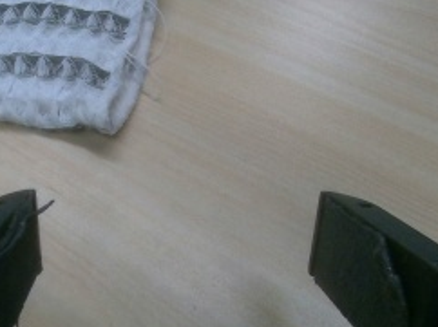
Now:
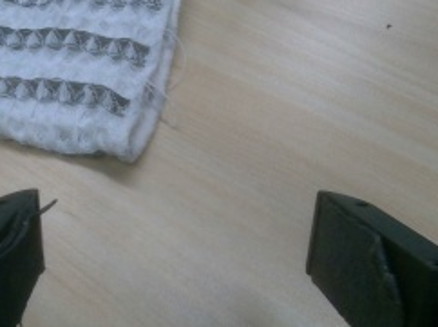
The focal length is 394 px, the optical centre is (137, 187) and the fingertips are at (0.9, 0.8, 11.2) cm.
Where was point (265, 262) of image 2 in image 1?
[251, 232]
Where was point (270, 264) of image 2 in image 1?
[261, 236]
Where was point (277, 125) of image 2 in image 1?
[261, 94]
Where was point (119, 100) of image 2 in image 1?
[98, 72]
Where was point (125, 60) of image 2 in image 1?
[105, 33]
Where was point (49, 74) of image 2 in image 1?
[27, 49]
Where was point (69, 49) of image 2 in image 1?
[47, 24]
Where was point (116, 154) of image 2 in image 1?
[96, 127]
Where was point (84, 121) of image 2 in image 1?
[63, 95]
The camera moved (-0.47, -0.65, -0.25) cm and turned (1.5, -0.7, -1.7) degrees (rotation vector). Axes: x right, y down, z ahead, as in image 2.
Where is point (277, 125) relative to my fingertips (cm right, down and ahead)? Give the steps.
Match in image 1: (261, 94)
Lens distortion: small
Corrected for the turn = (261, 94) rotated by (-1.5, 0.7, 1.7) degrees = (268, 108)
Parallax in y = 108 − 125 = -17 px
Pixels from centre = 108 − 187 = -79 px
Depth = (focal length × move down − pixels from centre × move ahead) ÷ parallax = (394 × (-0.65) − (-79) × (-0.25)) ÷ (-17) = (-256.1 − 19.75) ÷ (-17) = -275.85 ÷ (-17) = 16.2 cm
Right of the camera = (x − centre x) × depth ÷ focal length = (277 − 137) × 16.2 ÷ 394 = 5.8 cm
Down from the camera = (y − centre y) × depth ÷ focal length = (125 − 187) × 16.2 ÷ 394 = -2.5 cm
Offset = (right, down, depth) − fingertips = (5.8, -2.5, 16.2) − (0.9, 0.8, 11.2) = (4.9, -3.3, 5.0) cm
Between the fingers? no
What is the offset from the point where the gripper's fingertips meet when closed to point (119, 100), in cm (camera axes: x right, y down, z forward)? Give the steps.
Match in image 1: (98, 72)
Lens distortion: small
Corrected for the turn = (98, 72) rotated by (-1.5, 0.7, 1.7) degrees = (106, 82)
Parallax in y = 82 − 100 = -18 px
Pixels from centre = 82 − 187 = -105 px
Depth = (focal length × move down − pixels from centre × move ahead) ÷ parallax = (394 × (-0.65) − (-105) × (-0.25)) ÷ (-18) = (-256.1 − 26.25) ÷ (-18) = -282.35 ÷ (-18) = 15.7 cm
Right of the camera = (x − centre x) × depth ÷ focal length = (119 − 137) × 15.7 ÷ 394 = -0.7 cm
Down from the camera = (y − centre y) × depth ÷ focal length = (100 − 187) × 15.7 ÷ 394 = -3.5 cm
Offset = (right, down, depth) − fingertips = (-0.7, -3.5, 15.7) − (0.9, 0.8, 11.2) = (-1.6, -4.3, 4.5) cm
Between the fingers? no
